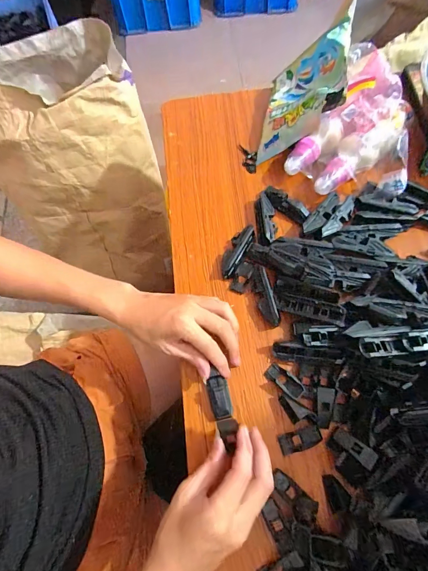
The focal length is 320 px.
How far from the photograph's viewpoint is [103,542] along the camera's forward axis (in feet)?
1.253

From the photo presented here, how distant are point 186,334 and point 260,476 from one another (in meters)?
0.137

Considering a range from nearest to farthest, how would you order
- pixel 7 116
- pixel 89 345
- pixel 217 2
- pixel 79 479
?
1. pixel 79 479
2. pixel 89 345
3. pixel 7 116
4. pixel 217 2

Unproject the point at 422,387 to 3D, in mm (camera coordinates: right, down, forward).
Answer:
(197, 97, 303)

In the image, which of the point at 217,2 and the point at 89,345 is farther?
the point at 217,2

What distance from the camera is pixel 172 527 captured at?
0.253 metres

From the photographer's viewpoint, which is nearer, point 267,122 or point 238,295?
point 238,295

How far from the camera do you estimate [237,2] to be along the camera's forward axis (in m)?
1.516

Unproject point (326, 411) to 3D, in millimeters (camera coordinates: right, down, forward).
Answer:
(112, 125, 318)

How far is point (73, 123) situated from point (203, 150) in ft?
0.943

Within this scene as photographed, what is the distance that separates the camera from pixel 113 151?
0.630 meters

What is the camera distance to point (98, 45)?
2.232 feet

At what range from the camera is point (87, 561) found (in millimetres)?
369

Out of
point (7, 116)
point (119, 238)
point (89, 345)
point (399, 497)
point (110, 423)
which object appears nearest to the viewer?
point (399, 497)

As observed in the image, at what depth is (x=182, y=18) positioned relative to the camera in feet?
5.109

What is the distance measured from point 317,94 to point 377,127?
0.282ft

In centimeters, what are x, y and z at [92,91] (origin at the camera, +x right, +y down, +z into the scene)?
(-21.4, -34.0, 56.2)

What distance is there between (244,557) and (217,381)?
0.153m

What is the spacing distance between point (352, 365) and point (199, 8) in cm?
188.4

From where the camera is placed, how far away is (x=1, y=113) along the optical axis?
0.601 meters

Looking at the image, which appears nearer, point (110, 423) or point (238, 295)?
point (238, 295)

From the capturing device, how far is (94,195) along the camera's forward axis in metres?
0.675

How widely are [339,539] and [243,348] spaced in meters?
0.184
